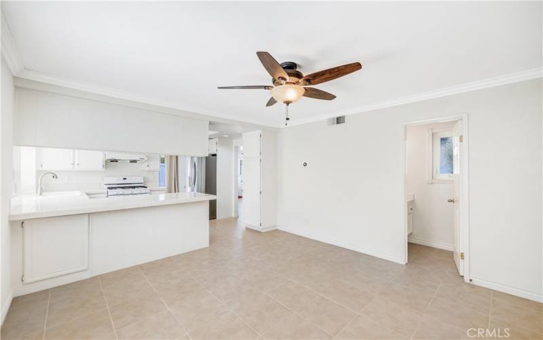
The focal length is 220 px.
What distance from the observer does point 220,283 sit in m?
2.80

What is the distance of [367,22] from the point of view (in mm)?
1689

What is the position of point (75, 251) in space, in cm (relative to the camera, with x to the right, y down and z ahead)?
(-248, 103, 280)

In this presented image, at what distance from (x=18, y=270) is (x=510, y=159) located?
574 cm

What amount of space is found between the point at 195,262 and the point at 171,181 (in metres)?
2.75

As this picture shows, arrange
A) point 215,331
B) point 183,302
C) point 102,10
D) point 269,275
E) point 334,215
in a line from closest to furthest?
point 102,10
point 215,331
point 183,302
point 269,275
point 334,215

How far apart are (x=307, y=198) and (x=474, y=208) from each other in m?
2.69

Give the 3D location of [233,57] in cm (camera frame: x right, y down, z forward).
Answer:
(-38, -112, 221)

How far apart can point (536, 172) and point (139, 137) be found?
515cm

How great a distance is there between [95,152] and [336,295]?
5.32m

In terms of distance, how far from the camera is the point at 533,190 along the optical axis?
2471 mm

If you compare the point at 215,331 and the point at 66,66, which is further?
the point at 66,66

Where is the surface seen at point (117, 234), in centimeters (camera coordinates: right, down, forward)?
(-220, 91, 315)

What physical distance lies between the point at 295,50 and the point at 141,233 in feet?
10.9

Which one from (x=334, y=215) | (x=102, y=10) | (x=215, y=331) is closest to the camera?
(x=102, y=10)

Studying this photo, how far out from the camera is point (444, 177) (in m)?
4.14

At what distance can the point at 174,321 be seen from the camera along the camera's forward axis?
2.08 m

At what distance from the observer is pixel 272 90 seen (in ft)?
7.29

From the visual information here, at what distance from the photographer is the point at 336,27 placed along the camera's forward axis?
5.75ft

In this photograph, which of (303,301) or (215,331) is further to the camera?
(303,301)

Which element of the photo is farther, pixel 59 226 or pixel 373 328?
pixel 59 226

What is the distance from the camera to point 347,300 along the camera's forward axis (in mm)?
2443

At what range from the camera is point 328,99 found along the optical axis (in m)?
2.61
